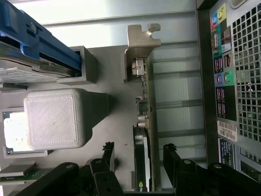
Between the surface at (29, 189) and the gpu seen at (145, 122), the object deeper in the scene is the gpu seen at (145, 122).
The surface at (253, 25) sits 5 in from the camera.
In the depth comparison of the surface at (100, 70) and the surface at (225, 179), the closer one is the surface at (225, 179).
As for the surface at (181, 156) and the surface at (49, 119), the farther away is the surface at (181, 156).
